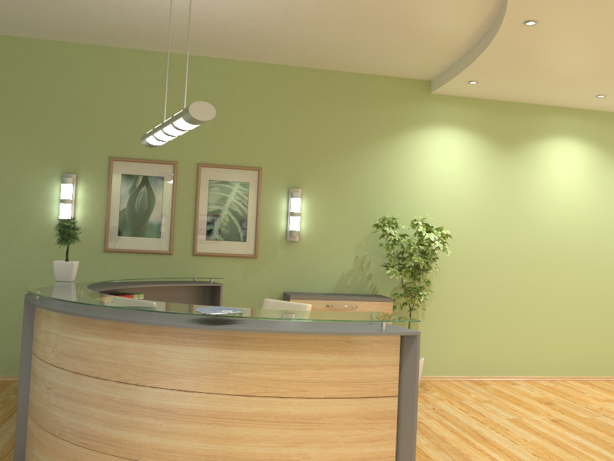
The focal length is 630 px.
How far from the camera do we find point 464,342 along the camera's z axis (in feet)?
24.2

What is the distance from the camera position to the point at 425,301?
729 centimetres

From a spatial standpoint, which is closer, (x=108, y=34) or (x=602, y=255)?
(x=108, y=34)

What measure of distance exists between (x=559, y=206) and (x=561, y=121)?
1044 millimetres

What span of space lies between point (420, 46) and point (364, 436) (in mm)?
4120

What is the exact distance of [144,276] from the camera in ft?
19.7

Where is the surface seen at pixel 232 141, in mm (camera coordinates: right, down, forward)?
(-819, -976, 6891)

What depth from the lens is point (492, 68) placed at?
20.4 feet

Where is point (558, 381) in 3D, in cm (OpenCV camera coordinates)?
(302, 182, 753)

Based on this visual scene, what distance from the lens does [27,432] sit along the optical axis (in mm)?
4096

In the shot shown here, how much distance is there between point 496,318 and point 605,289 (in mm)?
1516

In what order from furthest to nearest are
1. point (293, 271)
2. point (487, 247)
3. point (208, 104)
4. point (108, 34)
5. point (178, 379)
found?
point (487, 247) → point (293, 271) → point (108, 34) → point (208, 104) → point (178, 379)

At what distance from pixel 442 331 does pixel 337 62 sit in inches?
130

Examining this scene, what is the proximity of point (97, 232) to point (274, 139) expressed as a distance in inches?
83.5

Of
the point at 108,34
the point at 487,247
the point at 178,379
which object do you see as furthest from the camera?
the point at 487,247

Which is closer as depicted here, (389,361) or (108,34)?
(389,361)

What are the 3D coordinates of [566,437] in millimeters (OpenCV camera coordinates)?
(2168, 1728, 5251)

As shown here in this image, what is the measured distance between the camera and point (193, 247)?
6777 millimetres

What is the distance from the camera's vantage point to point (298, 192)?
688 centimetres

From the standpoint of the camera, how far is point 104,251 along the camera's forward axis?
21.7ft

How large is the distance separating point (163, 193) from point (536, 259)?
175 inches

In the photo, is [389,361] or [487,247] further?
[487,247]

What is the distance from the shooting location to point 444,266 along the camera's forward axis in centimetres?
734
